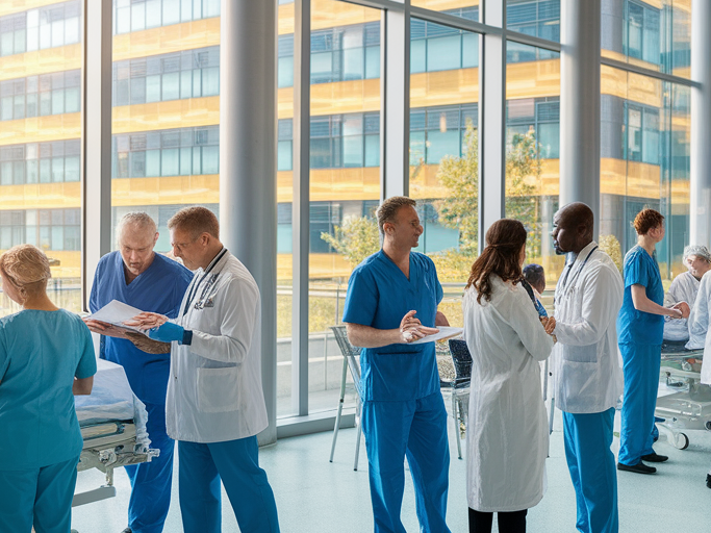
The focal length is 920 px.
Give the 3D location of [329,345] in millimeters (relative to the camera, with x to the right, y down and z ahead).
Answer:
(-206, 646, 7590)

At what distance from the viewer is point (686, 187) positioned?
10510 mm

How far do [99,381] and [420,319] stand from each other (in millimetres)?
1419

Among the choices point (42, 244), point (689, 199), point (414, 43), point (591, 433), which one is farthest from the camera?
point (689, 199)

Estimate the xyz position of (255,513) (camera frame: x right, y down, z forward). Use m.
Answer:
(-0.40, 1.00, 3.75)

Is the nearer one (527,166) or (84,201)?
(84,201)

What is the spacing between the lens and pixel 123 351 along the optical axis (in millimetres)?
4587

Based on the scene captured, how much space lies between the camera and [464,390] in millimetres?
5860

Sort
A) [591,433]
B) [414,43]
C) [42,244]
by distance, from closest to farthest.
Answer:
[591,433], [42,244], [414,43]

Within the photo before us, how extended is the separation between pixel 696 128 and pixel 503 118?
3463 mm

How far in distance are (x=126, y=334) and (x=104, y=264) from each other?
1005 mm

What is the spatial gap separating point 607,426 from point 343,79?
4232 mm

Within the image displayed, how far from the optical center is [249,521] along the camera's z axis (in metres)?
3.76

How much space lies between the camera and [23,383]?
3.30 metres

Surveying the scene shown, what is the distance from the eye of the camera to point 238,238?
6309 millimetres

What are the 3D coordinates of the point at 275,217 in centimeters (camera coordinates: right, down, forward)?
(-54, -34, 643)

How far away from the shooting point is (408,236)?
4099 mm

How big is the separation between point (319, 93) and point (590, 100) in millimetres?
2840

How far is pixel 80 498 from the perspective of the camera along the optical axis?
13.1 ft

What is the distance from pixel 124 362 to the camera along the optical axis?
15.0ft

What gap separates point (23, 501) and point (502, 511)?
68.3 inches

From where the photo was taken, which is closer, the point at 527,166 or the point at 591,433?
the point at 591,433

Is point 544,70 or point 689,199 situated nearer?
point 544,70
